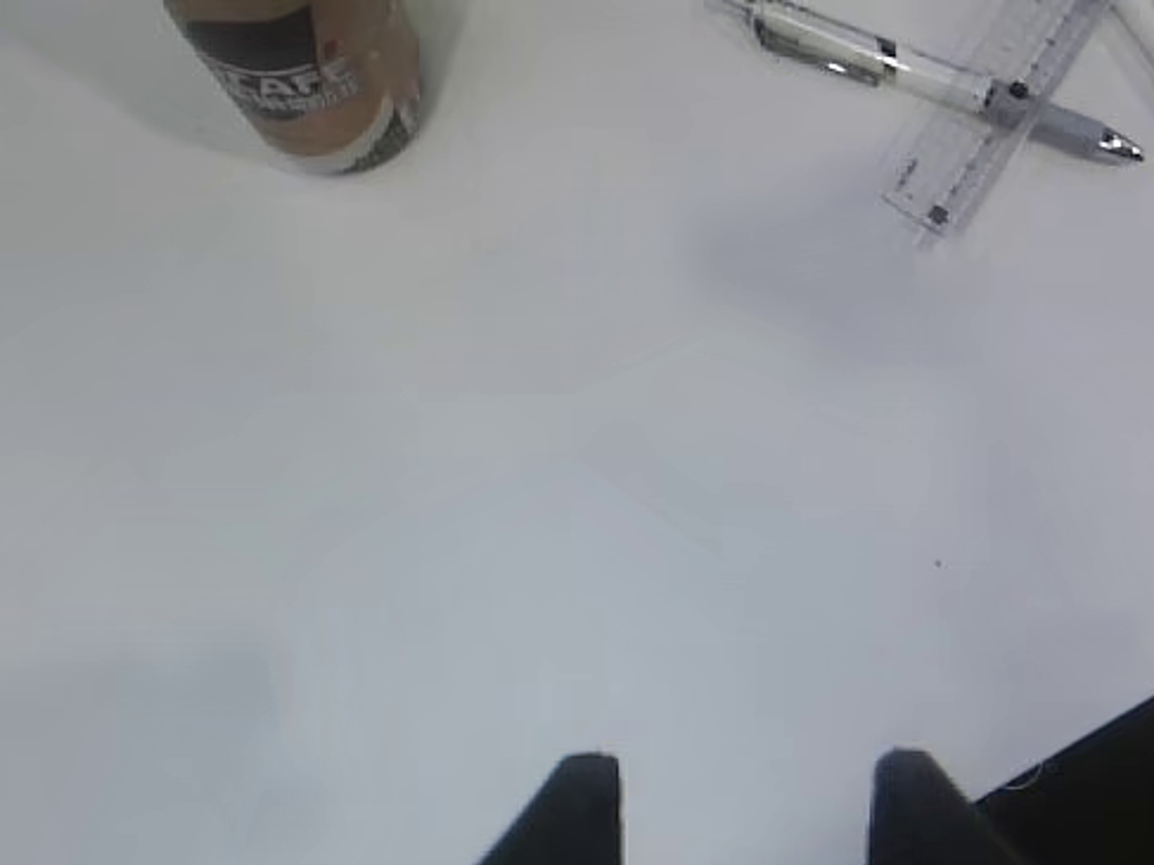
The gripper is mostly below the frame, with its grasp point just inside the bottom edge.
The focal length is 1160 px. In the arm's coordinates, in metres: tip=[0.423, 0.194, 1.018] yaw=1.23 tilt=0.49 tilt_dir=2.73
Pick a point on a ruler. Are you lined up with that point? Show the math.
Ruler: pixel (1031, 46)
Spot straight below the gripper: (706, 728)
Error right in the picture ~ 0.107 m
Error up in the picture ~ 0.225 m
Picture right, in the arm's axes = (cos(yaw), sin(yaw)) = (cos(1.23), sin(1.23)) = (0.334, 0.942)
Picture up, in the arm's axes = (-sin(yaw), cos(yaw)) = (-0.942, 0.334)
Move = error right * picture right + error up * picture up = 0.107 * (0.334, 0.942) + 0.225 * (-0.942, 0.334) = (-0.176, 0.176) m
Goal = tip + move = (0.423, 0.194) + (-0.176, 0.176) = (0.247, 0.370) m
Length of the move = sqrt((-0.176)**2 + 0.176**2) = 0.249 m
Lined up (within 0.02 m)? 0.249 >= 0.02, so no
